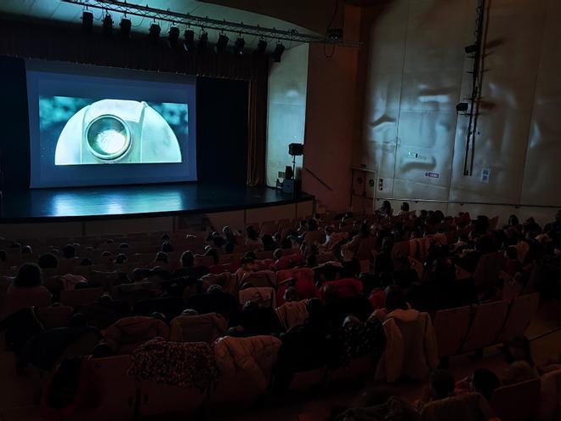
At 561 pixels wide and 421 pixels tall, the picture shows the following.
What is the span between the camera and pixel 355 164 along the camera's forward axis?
49.3ft

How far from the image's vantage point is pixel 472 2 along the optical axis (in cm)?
1103

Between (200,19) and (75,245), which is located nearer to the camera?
(75,245)

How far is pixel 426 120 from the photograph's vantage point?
12430 mm

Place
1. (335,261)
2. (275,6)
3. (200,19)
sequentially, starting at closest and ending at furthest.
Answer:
1. (335,261)
2. (200,19)
3. (275,6)

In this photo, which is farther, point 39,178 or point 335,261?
point 39,178

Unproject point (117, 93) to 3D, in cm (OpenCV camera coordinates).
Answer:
(-463, -334, 1351)

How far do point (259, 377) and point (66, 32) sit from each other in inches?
471

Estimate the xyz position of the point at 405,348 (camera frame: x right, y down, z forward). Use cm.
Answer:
(105, 116, 387)

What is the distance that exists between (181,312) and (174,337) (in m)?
0.68

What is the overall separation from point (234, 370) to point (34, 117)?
11635mm

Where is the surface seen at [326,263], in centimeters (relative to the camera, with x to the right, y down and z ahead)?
(58, 66, 578)

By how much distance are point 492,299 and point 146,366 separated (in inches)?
142

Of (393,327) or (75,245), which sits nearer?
(393,327)

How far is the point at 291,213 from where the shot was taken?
13.7m

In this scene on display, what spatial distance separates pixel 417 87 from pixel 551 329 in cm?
895

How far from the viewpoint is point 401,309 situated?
3.98 metres

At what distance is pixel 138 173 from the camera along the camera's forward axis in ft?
46.9

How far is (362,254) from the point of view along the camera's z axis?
23.6ft

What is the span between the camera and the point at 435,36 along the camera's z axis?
1205 cm

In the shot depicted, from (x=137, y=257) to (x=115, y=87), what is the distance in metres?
8.16

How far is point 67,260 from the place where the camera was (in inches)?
251

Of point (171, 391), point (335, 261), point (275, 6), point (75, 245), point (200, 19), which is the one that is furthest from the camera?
point (275, 6)
